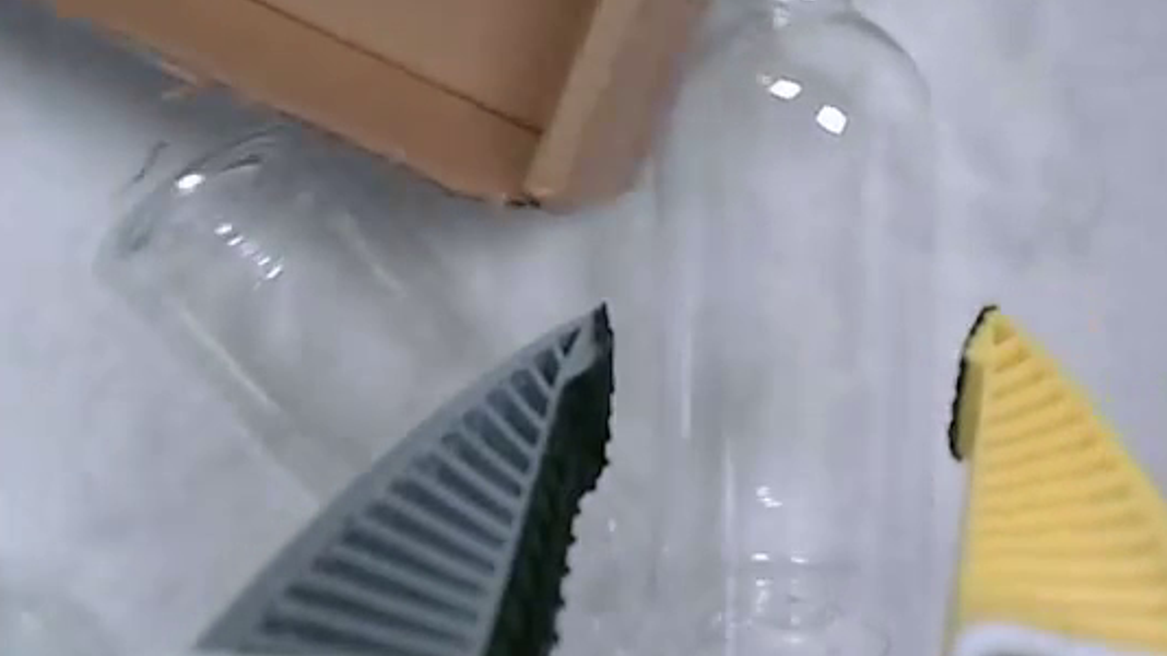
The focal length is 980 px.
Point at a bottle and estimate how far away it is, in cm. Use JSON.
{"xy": [796, 169], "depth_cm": 17.8}
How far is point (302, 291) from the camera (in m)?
0.19
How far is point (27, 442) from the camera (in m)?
0.20
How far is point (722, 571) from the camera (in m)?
0.18
